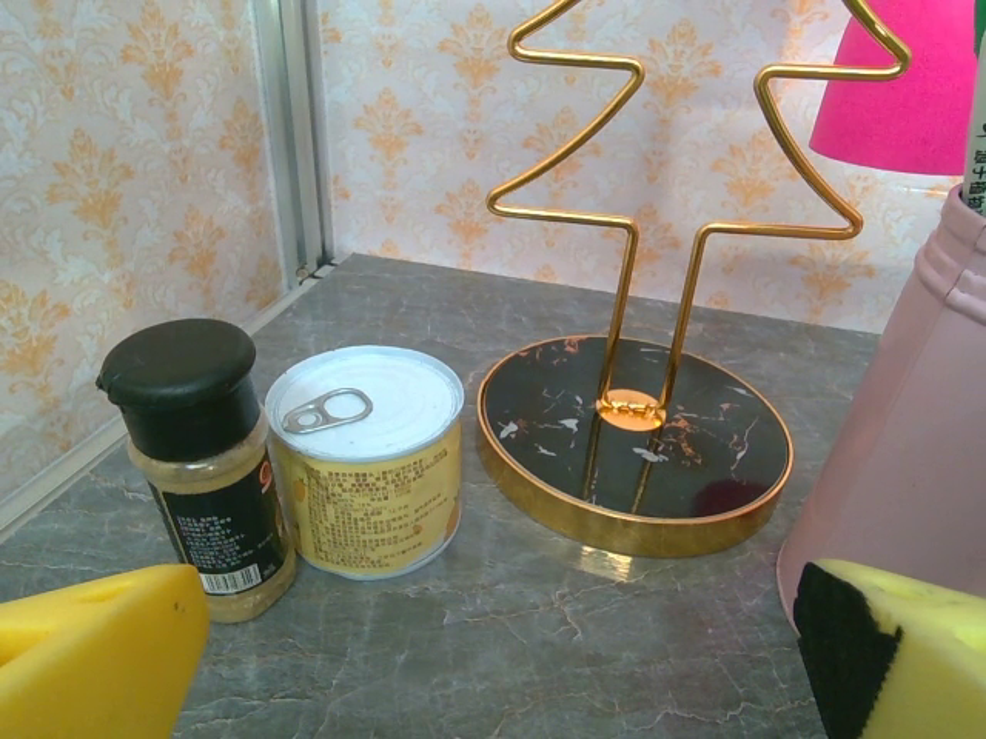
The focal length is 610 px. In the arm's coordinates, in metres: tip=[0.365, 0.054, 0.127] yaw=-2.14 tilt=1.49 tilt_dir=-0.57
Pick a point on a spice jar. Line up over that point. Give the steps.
Spice jar: at (201, 461)
Going straight down, the gripper lands: below the picture
Offset right in the picture ~ -0.082 m
Offset up in the picture ~ 0.074 m
Picture right, in the arm's axes = (cos(yaw), sin(yaw)) = (cos(-2.14), sin(-2.14)) = (-0.539, -0.842)
Picture up, in the arm's axes = (-sin(yaw), cos(yaw)) = (0.842, -0.539)
Move = offset right * picture right + offset up * picture up = -0.082 * (-0.539, -0.842) + 0.074 * (0.842, -0.539) = (0.107, 0.029) m
New position = tip + move = (0.365, 0.054) + (0.107, 0.029) = (0.472, 0.083) m
Length of the move = sqrt(0.107**2 + 0.029**2) = 0.111 m
Lined up already (within 0.02 m)? 0.111 >= 0.02, so no
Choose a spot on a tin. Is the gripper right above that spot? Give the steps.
Tin: at (368, 478)
Going straight down, the gripper lands: below the picture
Offset right in the picture ~ -0.038 m
Offset up in the picture ~ 0.097 m
Picture right, in the arm's axes = (cos(yaw), sin(yaw)) = (cos(-2.14), sin(-2.14)) = (-0.539, -0.842)
Picture up, in the arm's axes = (-sin(yaw), cos(yaw)) = (0.842, -0.539)
Move = offset right * picture right + offset up * picture up = -0.038 * (-0.539, -0.842) + 0.097 * (0.842, -0.539) = (0.102, -0.020) m
New position = tip + move = (0.365, 0.054) + (0.102, -0.020) = (0.467, 0.034) m
Length of the move = sqrt(0.102**2 + (-0.020)**2) = 0.104 m
Lined up (within 0.02 m)? 0.104 >= 0.02, so no
